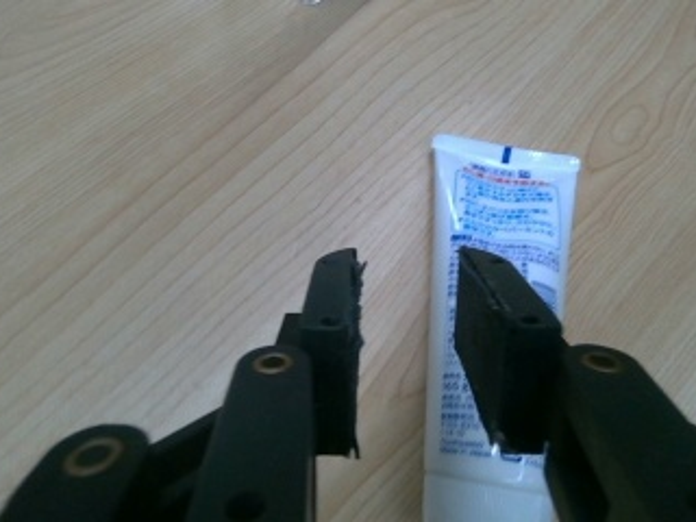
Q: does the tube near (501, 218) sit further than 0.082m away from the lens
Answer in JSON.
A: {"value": true}
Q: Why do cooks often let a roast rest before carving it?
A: Resting helps the meat keep more of its juices when it is cut.
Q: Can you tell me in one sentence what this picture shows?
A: A black two-jawed gripper is open above a light wood-grain surface, where a white squeeze tube with blue printing is lying.
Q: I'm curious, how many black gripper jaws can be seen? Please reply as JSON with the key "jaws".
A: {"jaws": 2}
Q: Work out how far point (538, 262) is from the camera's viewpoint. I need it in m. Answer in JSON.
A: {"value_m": 0.18}
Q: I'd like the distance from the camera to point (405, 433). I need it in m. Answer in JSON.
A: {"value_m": 0.17}
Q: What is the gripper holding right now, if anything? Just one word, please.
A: Nothing
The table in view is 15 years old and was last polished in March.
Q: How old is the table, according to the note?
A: 15 years old
